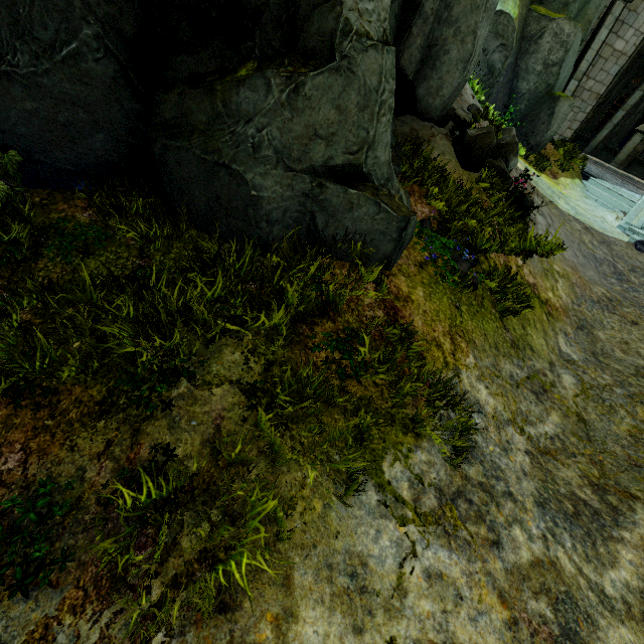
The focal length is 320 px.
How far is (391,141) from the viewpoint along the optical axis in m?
5.55

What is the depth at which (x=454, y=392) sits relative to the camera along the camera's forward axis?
3.63 meters

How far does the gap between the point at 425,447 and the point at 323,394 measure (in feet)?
3.57

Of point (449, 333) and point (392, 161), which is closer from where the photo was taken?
point (449, 333)

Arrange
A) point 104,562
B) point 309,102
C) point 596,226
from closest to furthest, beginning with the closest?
1. point 104,562
2. point 309,102
3. point 596,226

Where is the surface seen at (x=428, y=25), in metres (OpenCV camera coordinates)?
(1.74, -4.87, 5.29)

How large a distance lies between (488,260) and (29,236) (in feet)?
21.1

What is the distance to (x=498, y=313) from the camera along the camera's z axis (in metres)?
5.04

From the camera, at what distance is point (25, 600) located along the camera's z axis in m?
1.70

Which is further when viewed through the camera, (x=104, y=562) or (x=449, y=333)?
(x=449, y=333)

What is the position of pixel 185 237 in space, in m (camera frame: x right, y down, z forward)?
(-1.62, -1.00, 3.82)

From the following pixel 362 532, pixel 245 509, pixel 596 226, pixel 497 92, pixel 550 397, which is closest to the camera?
pixel 245 509

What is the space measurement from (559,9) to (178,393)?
17856 mm

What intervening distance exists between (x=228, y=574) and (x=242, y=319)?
6.10ft

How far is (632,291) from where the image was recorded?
8.67 metres

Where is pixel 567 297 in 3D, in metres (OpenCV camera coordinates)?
(5.25, -0.53, 6.90)

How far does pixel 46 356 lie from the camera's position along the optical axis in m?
2.50

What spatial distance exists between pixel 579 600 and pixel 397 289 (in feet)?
10.7

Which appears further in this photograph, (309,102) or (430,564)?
(309,102)

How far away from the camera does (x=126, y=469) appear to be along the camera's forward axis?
2.09m

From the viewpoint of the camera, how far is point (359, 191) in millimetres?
3600

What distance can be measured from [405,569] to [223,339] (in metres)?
2.25

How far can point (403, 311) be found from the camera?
3969 mm
